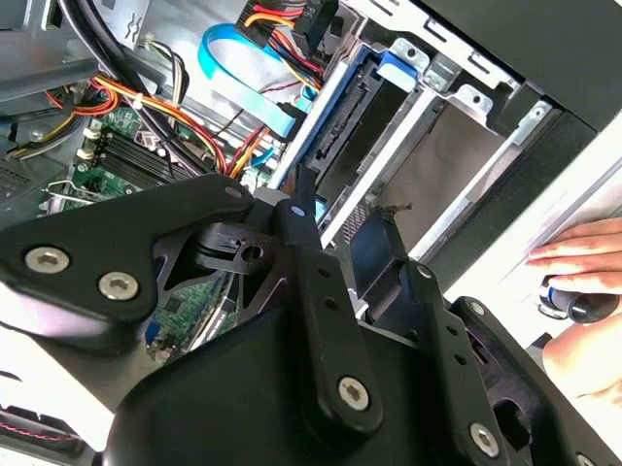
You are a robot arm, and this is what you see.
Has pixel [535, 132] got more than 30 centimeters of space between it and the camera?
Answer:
nope
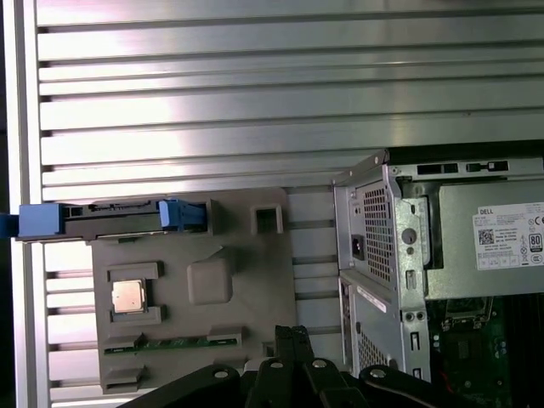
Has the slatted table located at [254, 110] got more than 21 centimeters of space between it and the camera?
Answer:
yep
